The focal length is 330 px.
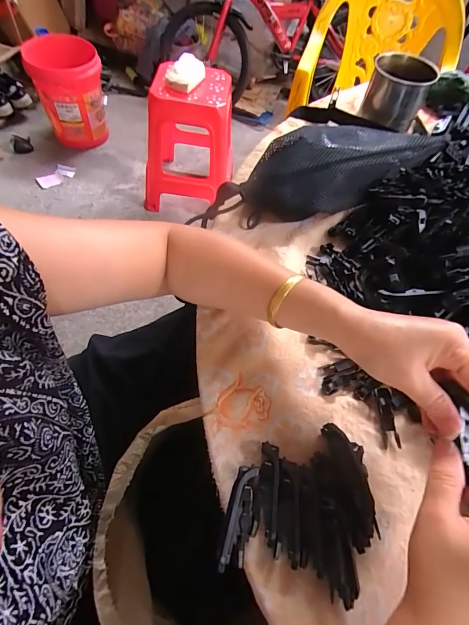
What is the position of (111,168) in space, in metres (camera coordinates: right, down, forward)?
(-0.563, -0.659, 1.504)

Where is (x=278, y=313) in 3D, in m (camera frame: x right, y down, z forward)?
(0.039, 0.001, 0.291)

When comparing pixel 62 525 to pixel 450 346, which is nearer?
pixel 450 346

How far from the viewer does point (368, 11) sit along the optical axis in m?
1.206

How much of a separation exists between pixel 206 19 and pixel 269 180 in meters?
1.649

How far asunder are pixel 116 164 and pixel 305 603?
165.4 cm

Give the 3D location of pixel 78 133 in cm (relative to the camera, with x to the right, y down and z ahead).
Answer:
(-67.5, -77.2, 142.0)

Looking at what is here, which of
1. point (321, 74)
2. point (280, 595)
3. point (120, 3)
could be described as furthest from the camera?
point (321, 74)

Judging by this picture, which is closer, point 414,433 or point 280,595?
point 280,595

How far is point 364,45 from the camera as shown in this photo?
125.7 centimetres

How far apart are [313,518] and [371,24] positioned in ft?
5.284

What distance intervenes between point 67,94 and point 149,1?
618mm

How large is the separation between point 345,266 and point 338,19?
202.7 cm

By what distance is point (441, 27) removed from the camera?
120.5 centimetres

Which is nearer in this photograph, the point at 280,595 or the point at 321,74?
the point at 280,595

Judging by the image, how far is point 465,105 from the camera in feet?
1.831

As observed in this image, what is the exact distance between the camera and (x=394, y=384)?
9.66 inches

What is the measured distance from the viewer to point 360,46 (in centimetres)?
125.6

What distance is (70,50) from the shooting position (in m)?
1.292

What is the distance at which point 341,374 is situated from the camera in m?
0.336

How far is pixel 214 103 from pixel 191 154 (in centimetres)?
52.5

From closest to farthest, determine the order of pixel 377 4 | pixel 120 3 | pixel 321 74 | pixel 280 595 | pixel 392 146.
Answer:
pixel 280 595
pixel 392 146
pixel 377 4
pixel 120 3
pixel 321 74

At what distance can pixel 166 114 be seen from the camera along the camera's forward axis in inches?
44.44
